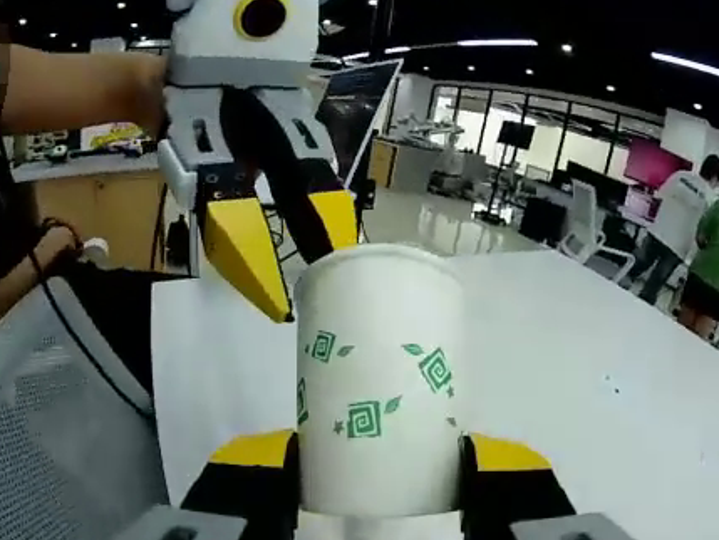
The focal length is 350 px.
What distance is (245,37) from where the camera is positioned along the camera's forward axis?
0.139 metres

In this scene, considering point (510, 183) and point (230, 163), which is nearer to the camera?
point (230, 163)

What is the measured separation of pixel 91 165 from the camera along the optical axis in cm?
140.1

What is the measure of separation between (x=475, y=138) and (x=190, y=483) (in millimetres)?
6008

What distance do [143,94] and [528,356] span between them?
584mm

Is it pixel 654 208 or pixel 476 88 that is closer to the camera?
pixel 654 208

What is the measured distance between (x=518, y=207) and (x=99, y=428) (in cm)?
526.1

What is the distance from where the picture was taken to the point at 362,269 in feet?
0.368

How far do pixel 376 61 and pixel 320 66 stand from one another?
639.5cm

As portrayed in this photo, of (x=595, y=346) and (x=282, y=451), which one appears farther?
(x=595, y=346)

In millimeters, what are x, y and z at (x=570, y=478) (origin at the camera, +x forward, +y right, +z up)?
(289, 229, -233)

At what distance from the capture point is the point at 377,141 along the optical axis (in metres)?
5.075

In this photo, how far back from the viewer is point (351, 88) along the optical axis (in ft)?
2.107

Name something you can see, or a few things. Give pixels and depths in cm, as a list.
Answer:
- white paper cup [377, 378]: 9.5 cm

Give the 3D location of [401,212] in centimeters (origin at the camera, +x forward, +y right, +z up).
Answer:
(413.0, 49.3, 68.3)

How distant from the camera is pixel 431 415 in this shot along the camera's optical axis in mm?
93

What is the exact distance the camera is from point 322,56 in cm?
570.2

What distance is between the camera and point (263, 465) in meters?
0.083
